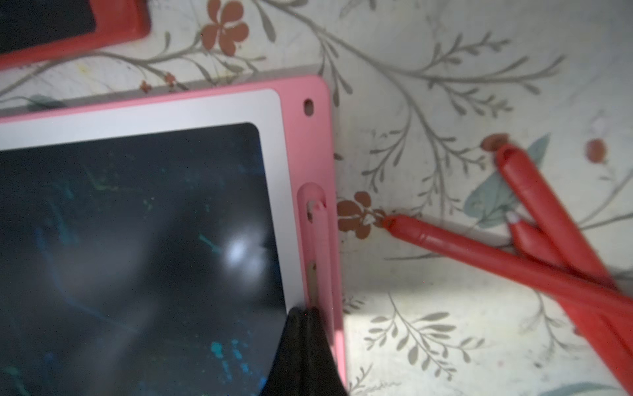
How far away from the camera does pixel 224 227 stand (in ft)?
0.283

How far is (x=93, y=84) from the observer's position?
7.9cm

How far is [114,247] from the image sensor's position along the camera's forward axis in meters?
0.093

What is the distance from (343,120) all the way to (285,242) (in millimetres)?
47

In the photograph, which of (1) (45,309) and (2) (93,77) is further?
(1) (45,309)

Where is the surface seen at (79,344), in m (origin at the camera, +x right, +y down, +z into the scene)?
(-0.117, 0.072, 0.113)

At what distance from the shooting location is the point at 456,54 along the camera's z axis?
0.066 meters

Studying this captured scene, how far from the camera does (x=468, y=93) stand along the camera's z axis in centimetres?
6.9

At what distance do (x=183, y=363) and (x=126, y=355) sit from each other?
30 mm

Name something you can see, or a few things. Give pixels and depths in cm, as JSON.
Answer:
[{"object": "slim pink stylus", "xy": [319, 247], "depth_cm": 8.4}, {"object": "pink-framed writing tablet", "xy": [305, 137], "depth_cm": 7.4}, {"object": "flower-patterned desk", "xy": [445, 326], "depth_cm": 9.6}]

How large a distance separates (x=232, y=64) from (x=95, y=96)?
0.176 ft

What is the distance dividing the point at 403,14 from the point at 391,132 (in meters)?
0.031

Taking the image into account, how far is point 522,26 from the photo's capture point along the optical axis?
0.063 meters

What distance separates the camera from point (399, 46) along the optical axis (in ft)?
0.220

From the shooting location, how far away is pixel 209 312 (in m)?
0.100

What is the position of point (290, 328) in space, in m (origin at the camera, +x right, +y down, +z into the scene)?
(-0.006, 0.045, 0.080)

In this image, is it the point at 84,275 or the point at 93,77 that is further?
the point at 84,275

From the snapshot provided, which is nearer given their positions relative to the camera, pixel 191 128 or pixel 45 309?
pixel 191 128
